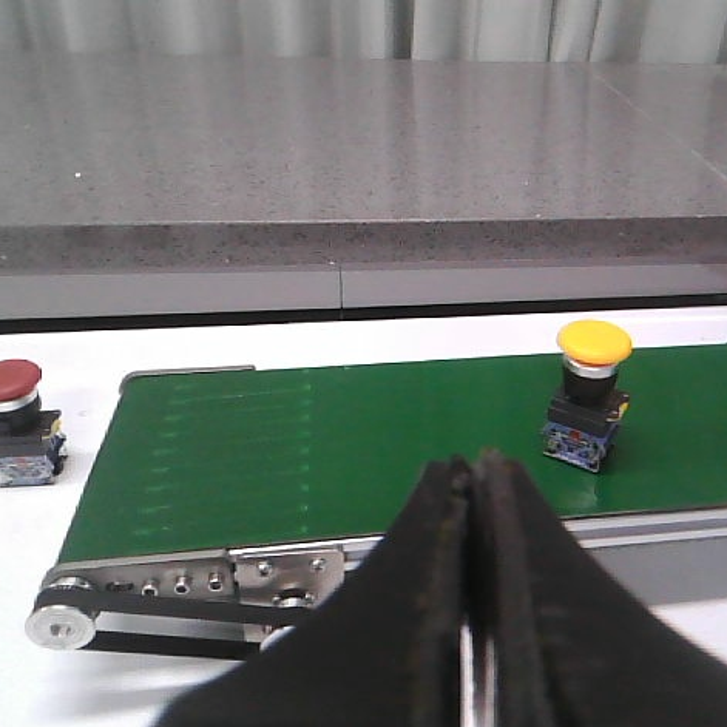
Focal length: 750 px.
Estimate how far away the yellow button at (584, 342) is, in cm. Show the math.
True span ≈ 3.8 cm
Opposite edges: (557, 342), (632, 342)
Span in the image = 632 − 557 = 75 px
Distance = focal length × true span ÷ span in the image = 750 × 3.8 ÷ 75 = 38.0 cm
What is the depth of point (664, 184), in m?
0.728
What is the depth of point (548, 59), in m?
1.220
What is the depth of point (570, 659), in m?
0.065
